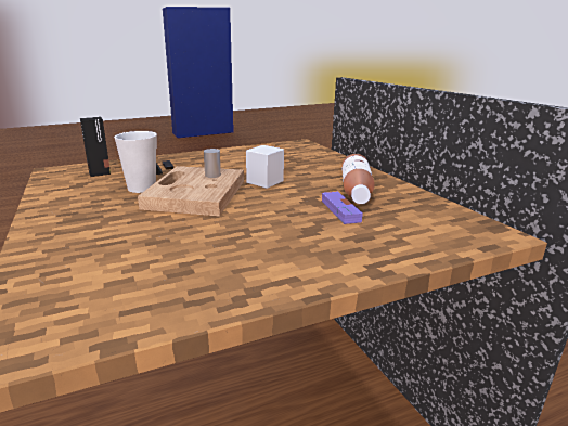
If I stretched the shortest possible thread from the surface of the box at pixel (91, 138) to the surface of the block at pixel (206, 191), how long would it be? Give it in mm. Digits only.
157
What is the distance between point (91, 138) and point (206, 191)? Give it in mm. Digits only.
315
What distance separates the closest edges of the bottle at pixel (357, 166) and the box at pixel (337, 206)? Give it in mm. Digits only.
7
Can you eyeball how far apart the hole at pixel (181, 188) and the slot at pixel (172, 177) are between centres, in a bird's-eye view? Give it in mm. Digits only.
68
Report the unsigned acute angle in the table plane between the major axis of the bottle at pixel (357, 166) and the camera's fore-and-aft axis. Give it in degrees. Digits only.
5
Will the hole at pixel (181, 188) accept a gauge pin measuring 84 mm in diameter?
No
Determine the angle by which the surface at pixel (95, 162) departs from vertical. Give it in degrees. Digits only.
0
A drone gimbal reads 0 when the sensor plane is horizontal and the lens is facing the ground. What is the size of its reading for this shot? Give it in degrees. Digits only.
66
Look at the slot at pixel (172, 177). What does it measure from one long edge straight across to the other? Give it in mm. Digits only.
30
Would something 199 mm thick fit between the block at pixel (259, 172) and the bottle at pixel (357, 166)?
No
